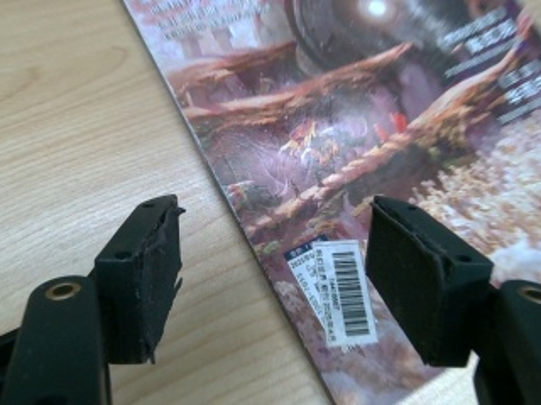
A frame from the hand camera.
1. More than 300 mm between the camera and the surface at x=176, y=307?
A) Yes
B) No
B) No
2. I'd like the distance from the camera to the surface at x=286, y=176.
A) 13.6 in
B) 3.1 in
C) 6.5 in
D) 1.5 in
C) 6.5 in
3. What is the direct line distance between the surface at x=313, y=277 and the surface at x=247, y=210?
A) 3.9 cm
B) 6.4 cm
A) 3.9 cm
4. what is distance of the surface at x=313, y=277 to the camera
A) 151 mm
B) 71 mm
A) 151 mm
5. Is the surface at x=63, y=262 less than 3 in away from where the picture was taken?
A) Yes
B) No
B) No
